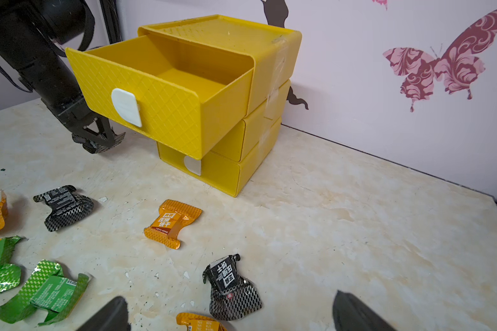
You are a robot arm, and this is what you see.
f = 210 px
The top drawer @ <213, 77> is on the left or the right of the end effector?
left

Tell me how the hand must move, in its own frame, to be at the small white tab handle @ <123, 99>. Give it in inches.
left: 4.5, up: 2.4, forward: 6.7

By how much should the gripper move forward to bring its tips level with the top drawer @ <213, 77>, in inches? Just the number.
13.1

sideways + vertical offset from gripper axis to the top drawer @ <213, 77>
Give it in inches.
left: 1.4, up: 3.0

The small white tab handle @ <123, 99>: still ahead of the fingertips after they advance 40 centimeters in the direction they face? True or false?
False.

